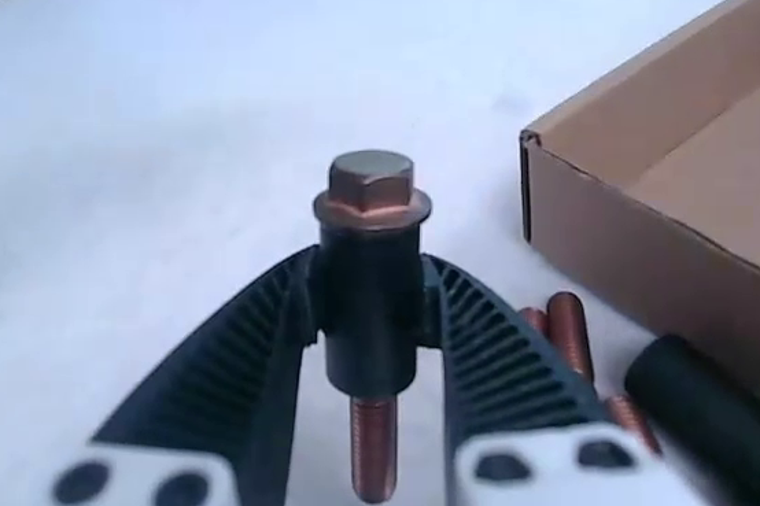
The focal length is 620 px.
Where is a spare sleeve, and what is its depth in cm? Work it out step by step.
Position in the image: (697, 402)
Edge pixels: (699, 453), (748, 393)
Size in the image = sqrt((748 - 699)^2 + (453 - 393)^2) = 77 px
Actual size: about 2.1 cm
Depth = focal length * actual size / size in the image = 620 * 2.1 / 77 = 16.9 cm
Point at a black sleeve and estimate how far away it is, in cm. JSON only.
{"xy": [368, 320], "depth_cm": 12.4}
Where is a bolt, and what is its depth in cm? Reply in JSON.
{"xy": [371, 191], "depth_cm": 11.8}
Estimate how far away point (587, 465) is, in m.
0.077
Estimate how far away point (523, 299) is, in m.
0.213
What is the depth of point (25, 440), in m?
0.197
